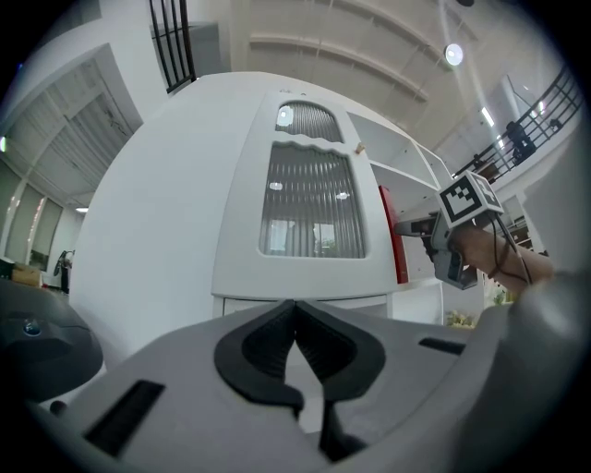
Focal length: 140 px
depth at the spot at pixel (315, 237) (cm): 22.2
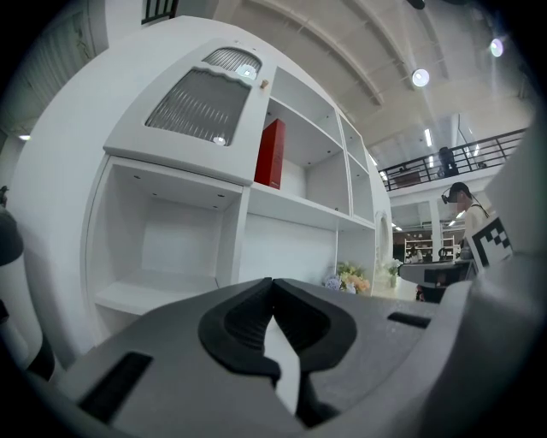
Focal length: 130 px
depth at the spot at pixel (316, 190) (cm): 61.3
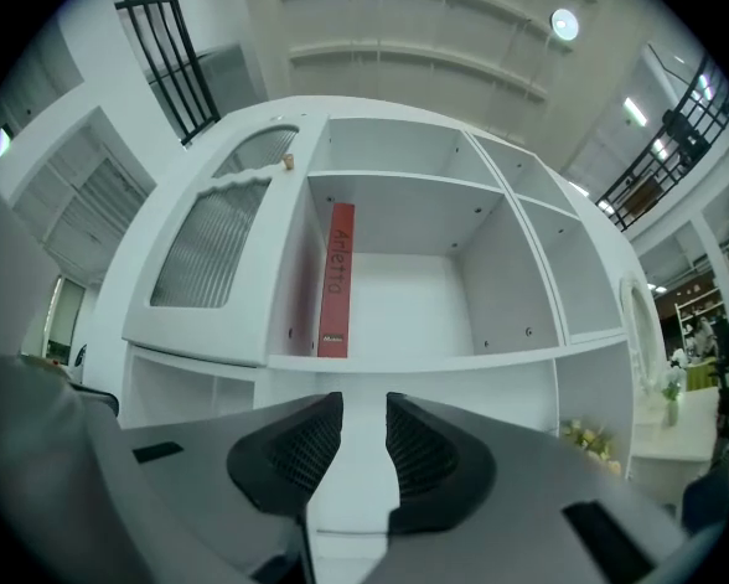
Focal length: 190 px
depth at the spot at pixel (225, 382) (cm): 37.7
